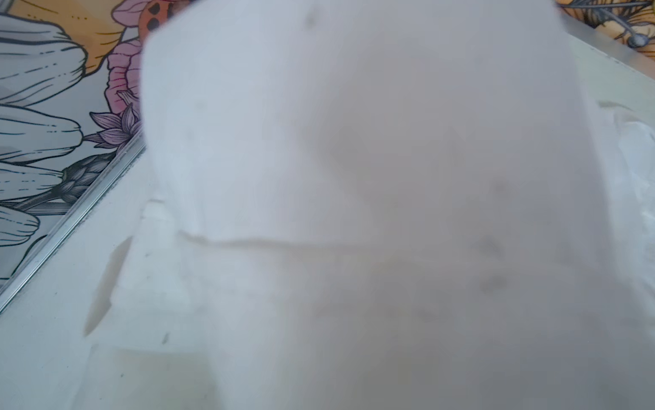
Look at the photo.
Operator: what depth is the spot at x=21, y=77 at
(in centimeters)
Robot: 21.0 centimeters
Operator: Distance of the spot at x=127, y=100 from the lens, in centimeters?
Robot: 28.2 centimeters
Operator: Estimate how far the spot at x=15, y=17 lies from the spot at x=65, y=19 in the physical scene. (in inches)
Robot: 1.0 inches
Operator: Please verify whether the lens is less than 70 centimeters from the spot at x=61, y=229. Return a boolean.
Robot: true
